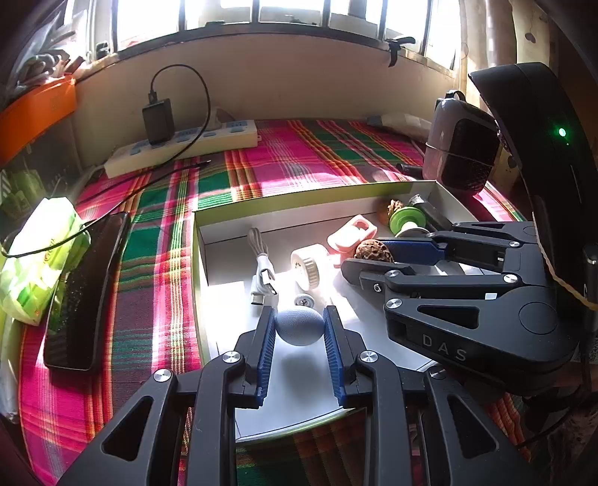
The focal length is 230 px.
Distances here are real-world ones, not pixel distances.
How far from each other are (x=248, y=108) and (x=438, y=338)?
1.554 feet

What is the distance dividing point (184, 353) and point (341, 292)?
0.111 metres

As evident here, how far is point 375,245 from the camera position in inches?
5.99

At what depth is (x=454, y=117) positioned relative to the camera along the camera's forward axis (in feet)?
0.617

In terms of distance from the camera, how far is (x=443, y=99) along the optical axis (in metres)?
0.196

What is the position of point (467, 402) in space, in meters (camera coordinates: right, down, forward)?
(0.053, 0.046, 0.046)

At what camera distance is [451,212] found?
0.655ft

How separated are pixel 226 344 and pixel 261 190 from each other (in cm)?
16.0

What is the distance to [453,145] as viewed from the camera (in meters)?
0.210

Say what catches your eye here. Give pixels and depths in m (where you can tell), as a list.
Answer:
- box (232,209): 0.161 m
- white plug (262,278): 0.141 m
- walnut (373,251): 0.149 m
- white roller (308,266): 0.136 m
- dark phone (85,291)
- small grey rounded knob (299,325): 0.107 m

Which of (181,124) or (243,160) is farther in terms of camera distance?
(181,124)

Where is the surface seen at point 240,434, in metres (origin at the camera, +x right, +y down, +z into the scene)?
(-0.030, 0.093, 0.090)

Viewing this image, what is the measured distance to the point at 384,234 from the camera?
19.4cm

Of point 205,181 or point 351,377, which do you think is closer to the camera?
point 351,377

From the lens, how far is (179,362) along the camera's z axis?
0.114 metres

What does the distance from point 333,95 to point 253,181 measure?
1.090 ft

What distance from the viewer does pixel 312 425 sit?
0.232ft

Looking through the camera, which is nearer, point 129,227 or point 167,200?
point 129,227
